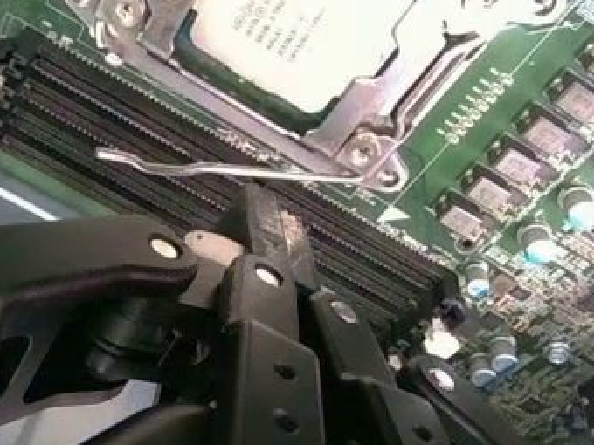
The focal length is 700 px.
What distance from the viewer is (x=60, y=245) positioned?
0.319 ft

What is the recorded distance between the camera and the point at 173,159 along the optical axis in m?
0.20

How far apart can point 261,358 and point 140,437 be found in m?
0.02

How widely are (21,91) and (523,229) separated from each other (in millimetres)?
145

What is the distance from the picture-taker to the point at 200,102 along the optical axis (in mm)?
186

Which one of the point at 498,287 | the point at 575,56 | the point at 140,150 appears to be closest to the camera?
the point at 575,56

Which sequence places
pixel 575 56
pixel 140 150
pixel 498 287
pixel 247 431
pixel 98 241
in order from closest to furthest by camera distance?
1. pixel 247 431
2. pixel 98 241
3. pixel 575 56
4. pixel 140 150
5. pixel 498 287

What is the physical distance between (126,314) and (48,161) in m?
0.11

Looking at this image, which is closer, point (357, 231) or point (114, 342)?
point (114, 342)

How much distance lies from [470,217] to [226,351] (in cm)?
11.6

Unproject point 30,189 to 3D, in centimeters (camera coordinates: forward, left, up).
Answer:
(20.6, 8.2, 1.0)

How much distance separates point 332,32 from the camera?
0.17 m

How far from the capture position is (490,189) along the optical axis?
19.0 cm

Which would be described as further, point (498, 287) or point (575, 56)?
point (498, 287)

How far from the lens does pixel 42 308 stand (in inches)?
3.47

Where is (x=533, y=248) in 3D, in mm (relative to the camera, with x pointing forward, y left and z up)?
(198, -64, -7)

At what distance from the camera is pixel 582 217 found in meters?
0.19

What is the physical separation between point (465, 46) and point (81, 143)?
105mm

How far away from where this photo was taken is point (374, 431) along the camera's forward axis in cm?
9.5

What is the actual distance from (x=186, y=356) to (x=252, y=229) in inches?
1.40

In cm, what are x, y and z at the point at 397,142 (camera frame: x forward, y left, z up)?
(18.5, -2.6, 2.1)

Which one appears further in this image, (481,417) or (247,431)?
(481,417)

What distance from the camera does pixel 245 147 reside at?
19.5 cm
